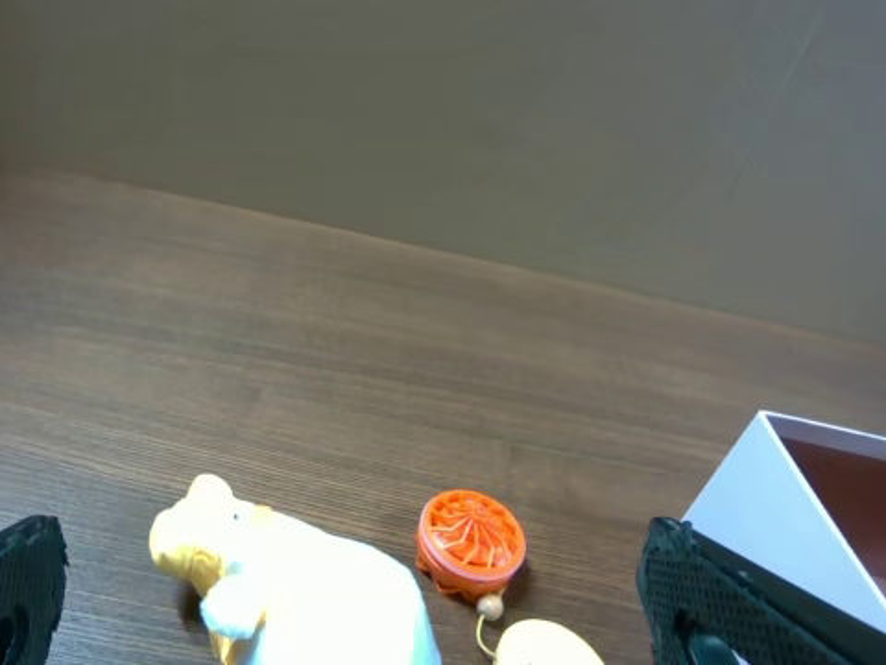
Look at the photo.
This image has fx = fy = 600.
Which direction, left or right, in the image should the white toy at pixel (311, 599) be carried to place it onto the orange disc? right
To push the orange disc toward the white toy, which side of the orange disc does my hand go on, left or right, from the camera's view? right
